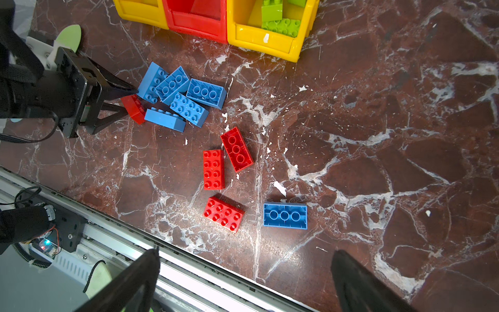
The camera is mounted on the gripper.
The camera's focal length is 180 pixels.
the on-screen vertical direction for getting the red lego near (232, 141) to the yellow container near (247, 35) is up
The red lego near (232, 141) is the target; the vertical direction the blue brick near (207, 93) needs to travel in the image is down.
